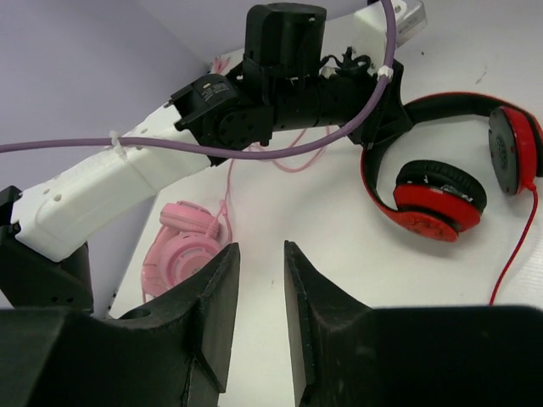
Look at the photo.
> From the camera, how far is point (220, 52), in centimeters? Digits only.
87.1
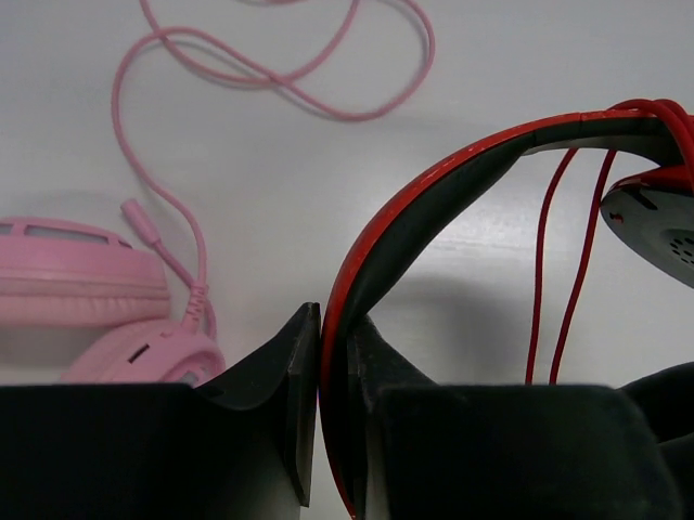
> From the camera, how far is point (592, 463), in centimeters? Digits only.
3.1
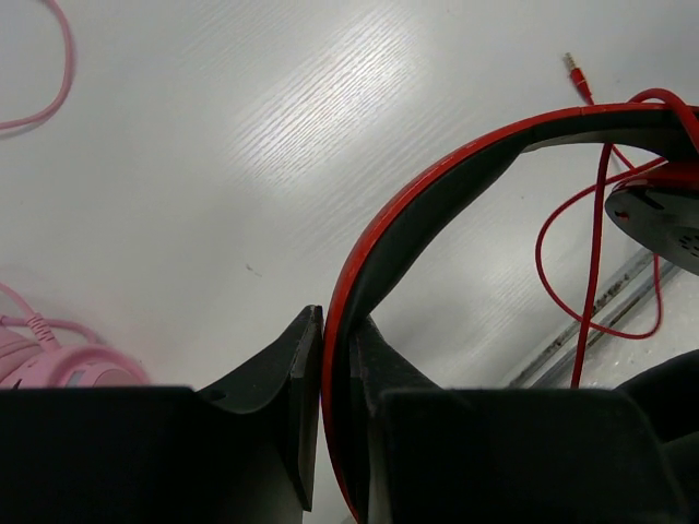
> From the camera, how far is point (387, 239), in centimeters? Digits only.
11.8
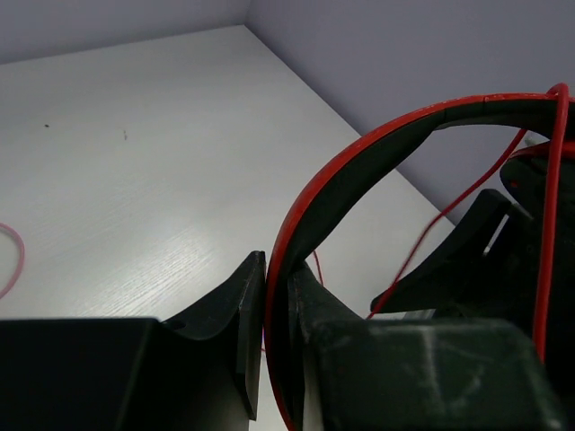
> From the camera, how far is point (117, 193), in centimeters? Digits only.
48.0
